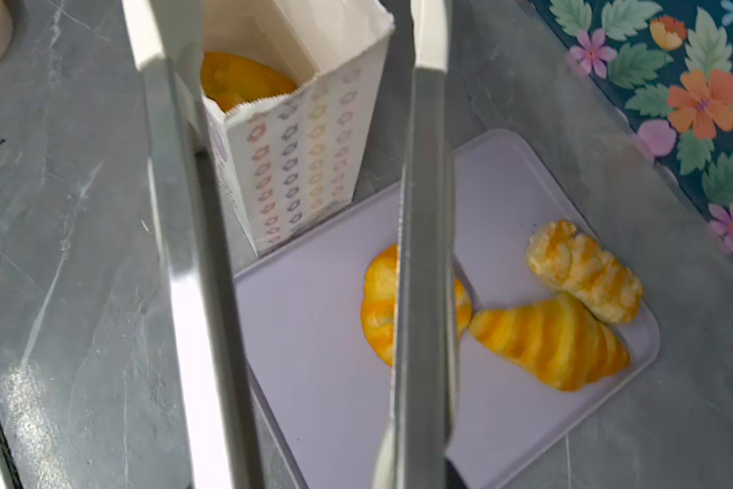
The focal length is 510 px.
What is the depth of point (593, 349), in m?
0.469
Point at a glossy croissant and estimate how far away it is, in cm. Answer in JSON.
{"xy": [550, 335], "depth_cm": 47.0}
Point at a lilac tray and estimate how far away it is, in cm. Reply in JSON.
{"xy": [321, 380], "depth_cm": 47.6}
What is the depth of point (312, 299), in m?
0.502
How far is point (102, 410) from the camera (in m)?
0.450
